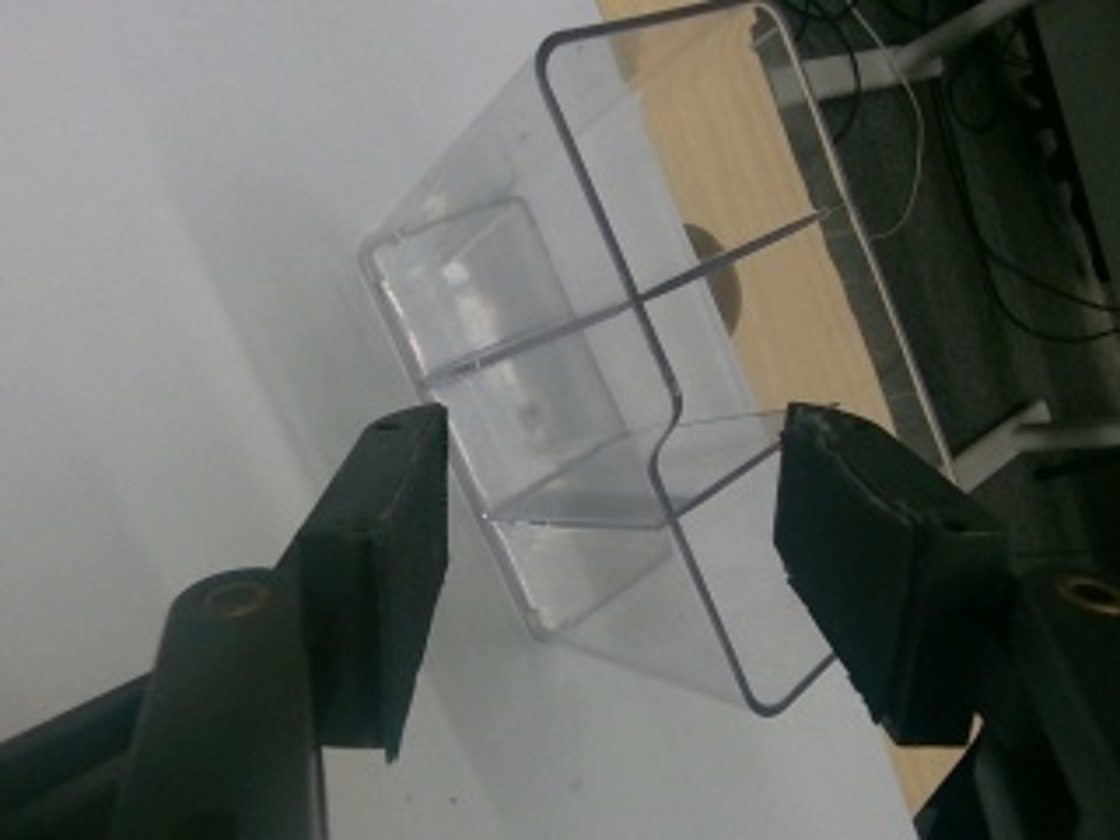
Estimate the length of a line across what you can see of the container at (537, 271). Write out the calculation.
Physical span ≈ 12.8 cm
Opposite edges: (539, 48), (782, 704)
Span in the image = sqrt((782 - 539)^2 + (704 - 48)^2) = 700 px
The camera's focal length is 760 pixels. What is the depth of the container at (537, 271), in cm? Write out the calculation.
Depth = focal length * physical span / span in the image = 760 * 12.8 / 700 = 13.9 cm
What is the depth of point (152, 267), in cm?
17.9
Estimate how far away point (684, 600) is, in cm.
15.0
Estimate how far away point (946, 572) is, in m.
0.07
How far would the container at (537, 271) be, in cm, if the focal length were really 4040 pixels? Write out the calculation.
Depth = focal length * physical span / span in the image = 4040 * 12.8 / 700 = 73.9 cm
